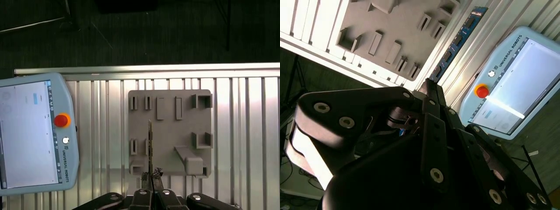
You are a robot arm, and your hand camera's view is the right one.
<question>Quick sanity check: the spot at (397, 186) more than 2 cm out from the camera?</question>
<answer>Yes.</answer>
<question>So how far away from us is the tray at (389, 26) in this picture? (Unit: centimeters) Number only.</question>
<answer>38.5</answer>
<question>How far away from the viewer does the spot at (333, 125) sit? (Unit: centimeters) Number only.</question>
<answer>6.7</answer>
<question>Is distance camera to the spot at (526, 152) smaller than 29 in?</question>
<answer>No.</answer>
